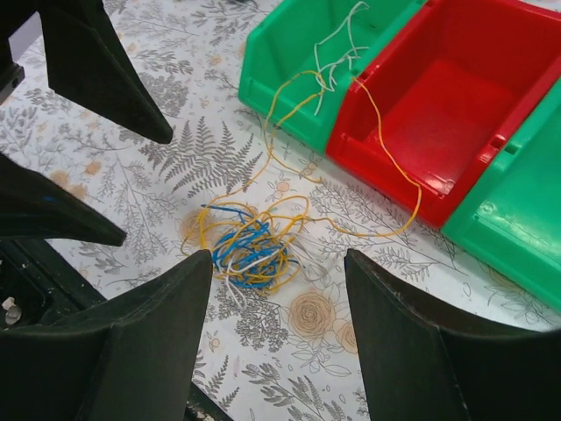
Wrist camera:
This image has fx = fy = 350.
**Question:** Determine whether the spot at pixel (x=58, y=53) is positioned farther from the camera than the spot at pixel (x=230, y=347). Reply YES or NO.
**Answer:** NO

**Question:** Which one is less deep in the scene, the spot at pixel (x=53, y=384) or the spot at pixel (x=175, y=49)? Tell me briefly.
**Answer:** Should be the spot at pixel (x=53, y=384).

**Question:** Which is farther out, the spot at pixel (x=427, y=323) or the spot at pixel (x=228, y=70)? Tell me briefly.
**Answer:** The more distant is the spot at pixel (x=228, y=70).

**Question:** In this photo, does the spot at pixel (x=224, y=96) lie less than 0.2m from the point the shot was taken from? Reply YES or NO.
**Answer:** NO

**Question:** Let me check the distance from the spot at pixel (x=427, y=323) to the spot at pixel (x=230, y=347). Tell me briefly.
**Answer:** About 0.264m apart.

